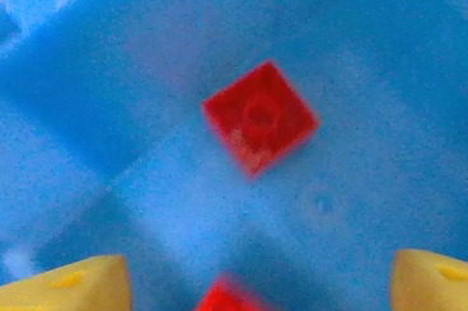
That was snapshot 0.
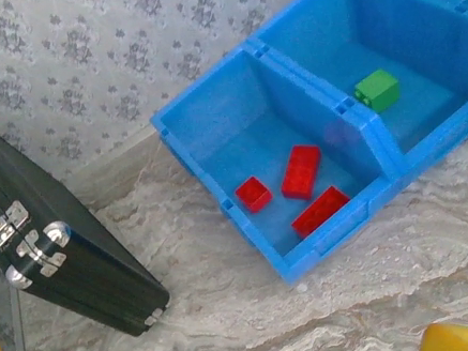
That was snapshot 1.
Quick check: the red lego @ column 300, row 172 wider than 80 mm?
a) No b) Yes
a
